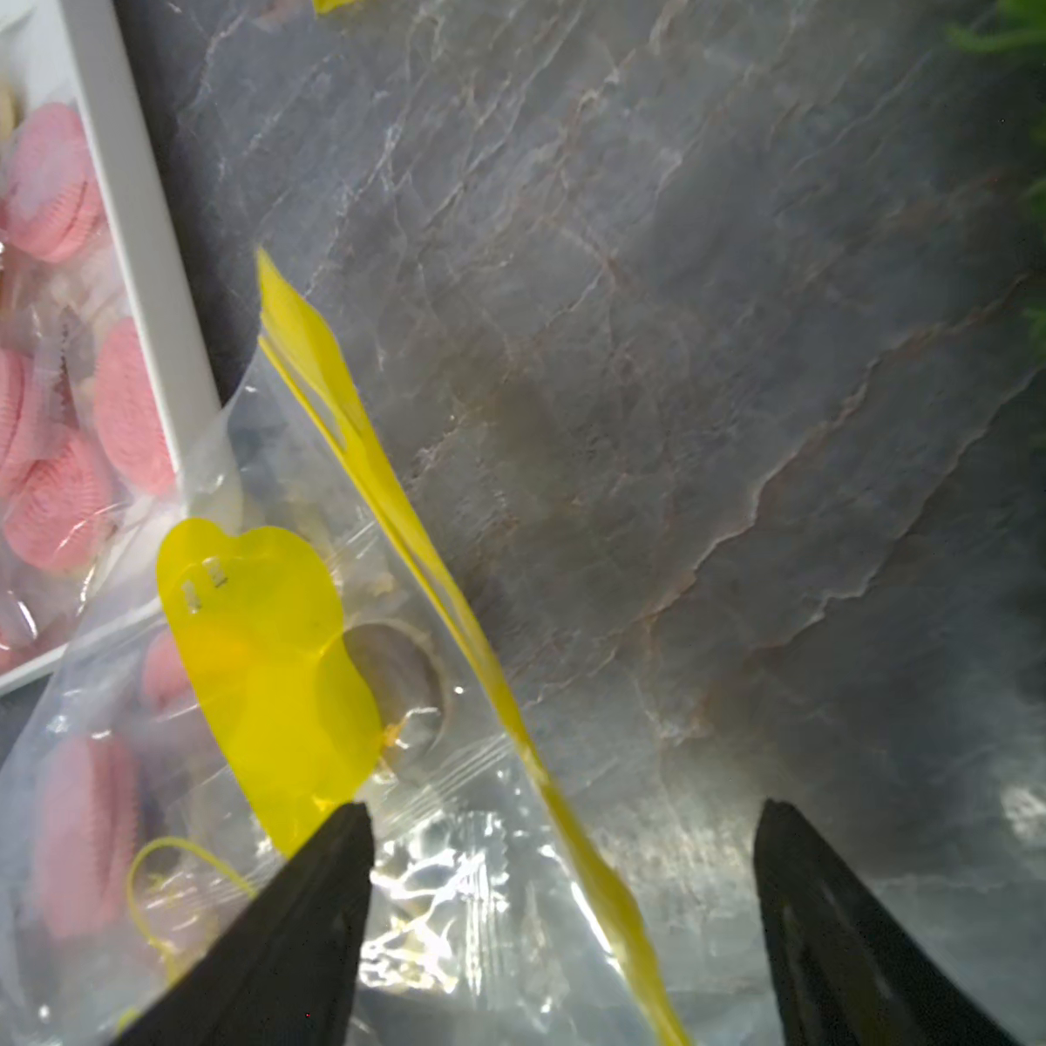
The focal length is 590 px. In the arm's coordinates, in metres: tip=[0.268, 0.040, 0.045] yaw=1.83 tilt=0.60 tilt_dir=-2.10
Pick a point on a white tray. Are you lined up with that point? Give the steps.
White tray: at (51, 74)
Going straight down, the gripper lands at: (634, 747)
Error right in the picture ≈ -0.199 m
Error up in the picture ≈ 0.176 m
Picture right, in the arm's axes = (cos(yaw), sin(yaw)) = (cos(1.83), sin(1.83)) = (-0.256, 0.967)
Picture up, in the arm's axes = (-sin(yaw), cos(yaw)) = (-0.967, -0.256)
Move = error right × picture right + error up × picture up = -0.199 × (-0.256, 0.967) + 0.176 × (-0.967, -0.256) = (-0.119, -0.237) m
Goal = tip + move = (0.268, 0.040) + (-0.119, -0.237) = (0.149, -0.197) m
Distance to move = √((-0.119)² + (-0.237)²) = 0.265 m
Lined up (within 0.02 m)? 0.265 ≥ 0.02, so no
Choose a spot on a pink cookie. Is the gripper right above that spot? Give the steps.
Pink cookie: at (127, 411)
Going straight down, the gripper lands at: (634, 747)
Error right in the picture ≈ -0.143 m
Error up in the picture ≈ 0.071 m
Picture right, in the arm's axes = (cos(yaw), sin(yaw)) = (cos(1.83), sin(1.83)) = (-0.256, 0.967)
Picture up, in the arm's axes = (-sin(yaw), cos(yaw)) = (-0.967, -0.256)
Move = error right × picture right + error up × picture up = -0.143 × (-0.256, 0.967) + 0.071 × (-0.967, -0.256) = (-0.032, -0.156) m
Goal = tip + move = (0.268, 0.040) + (-0.032, -0.156) = (0.236, -0.116) m
Distance to move = √((-0.032)² + (-0.156)²) = 0.159 m
Lined up (within 0.02 m)? 0.159 ≥ 0.02, so no
